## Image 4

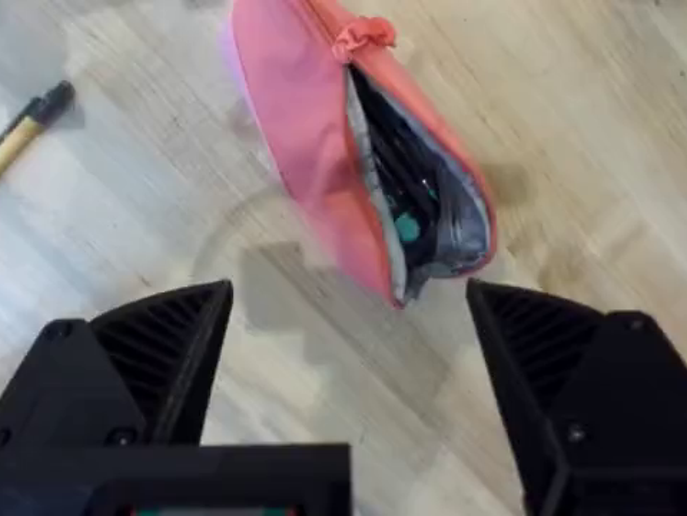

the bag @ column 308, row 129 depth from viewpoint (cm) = 30.9
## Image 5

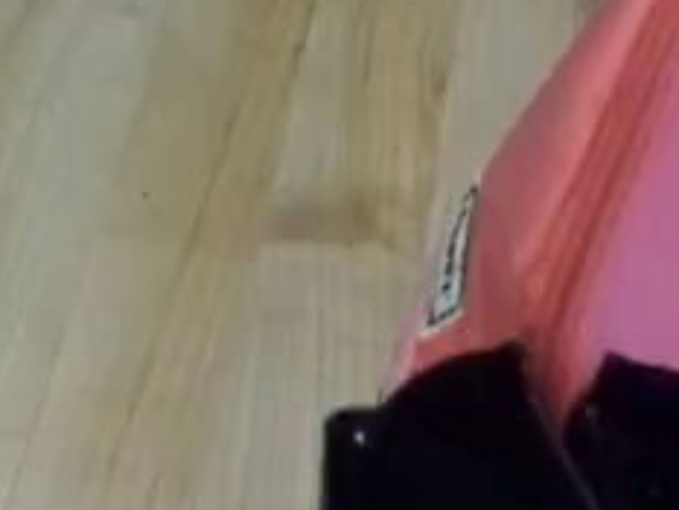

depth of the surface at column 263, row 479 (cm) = 26.6
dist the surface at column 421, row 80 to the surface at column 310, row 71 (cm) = 3.4
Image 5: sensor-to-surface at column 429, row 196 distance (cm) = 30.8
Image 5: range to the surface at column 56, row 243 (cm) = 29.7
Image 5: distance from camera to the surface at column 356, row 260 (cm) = 29.7
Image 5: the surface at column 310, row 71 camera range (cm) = 32.8
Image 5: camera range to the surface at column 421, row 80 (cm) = 32.7
